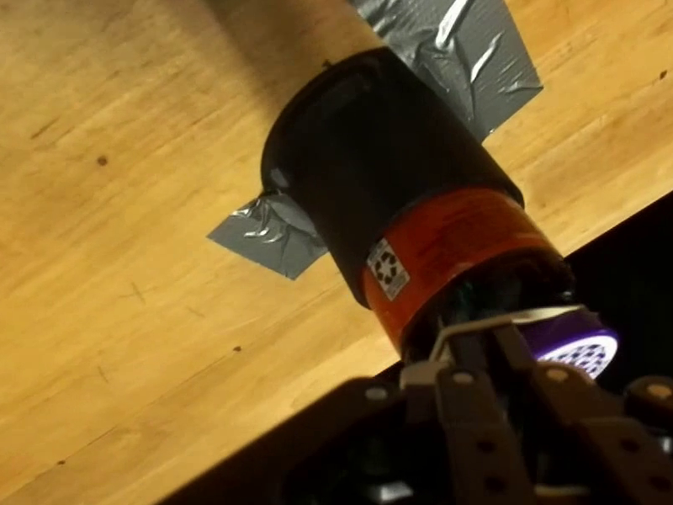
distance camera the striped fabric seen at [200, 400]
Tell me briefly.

This photo doesn't show any striped fabric.

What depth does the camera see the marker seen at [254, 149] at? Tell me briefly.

I don't see any marker in this image.

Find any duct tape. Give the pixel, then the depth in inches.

[459, 46], 10.5 in

